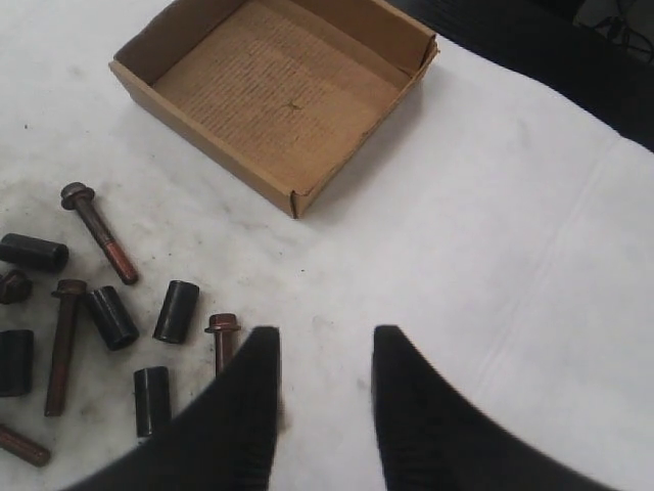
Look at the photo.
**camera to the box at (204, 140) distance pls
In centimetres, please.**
Around 31.6 centimetres

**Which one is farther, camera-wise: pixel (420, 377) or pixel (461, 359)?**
Pixel (461, 359)

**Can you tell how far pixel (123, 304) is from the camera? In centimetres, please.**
Around 29.6 centimetres

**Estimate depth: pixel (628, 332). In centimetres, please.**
Around 30.8 centimetres

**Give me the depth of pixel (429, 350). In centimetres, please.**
Around 30.1 centimetres

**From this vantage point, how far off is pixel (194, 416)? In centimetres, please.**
Around 7.7 centimetres

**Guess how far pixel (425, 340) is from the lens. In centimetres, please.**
Around 30.3 centimetres

